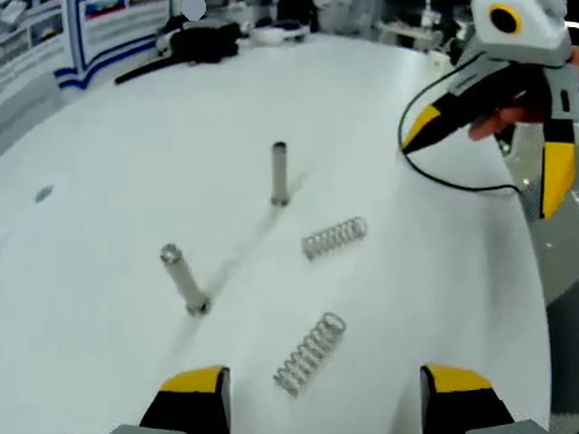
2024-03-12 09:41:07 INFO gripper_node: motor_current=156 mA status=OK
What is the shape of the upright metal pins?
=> Thin and cylindrical.
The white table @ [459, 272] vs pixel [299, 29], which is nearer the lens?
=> Measured from the camera, the closer of the white table @ [459, 272] and pixel [299, 29] is the white table @ [459, 272].
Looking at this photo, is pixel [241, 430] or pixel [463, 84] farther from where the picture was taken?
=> Of the two, pixel [241, 430] and pixel [463, 84], the farther is pixel [463, 84].
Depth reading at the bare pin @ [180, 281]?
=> The camera is separated from the bare pin @ [180, 281] by 14 centimetres.
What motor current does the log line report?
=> 156 mA.
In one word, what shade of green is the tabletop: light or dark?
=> White.
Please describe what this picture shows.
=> Two metal coil springs and two upright metal pins are on a white table, with black-and-yellow gripper fingers at the bottom edge and a second gripper at the upper right.
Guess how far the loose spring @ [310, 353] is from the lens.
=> From where the picture was taken, the loose spring @ [310, 353] is about 15 centimetres away.
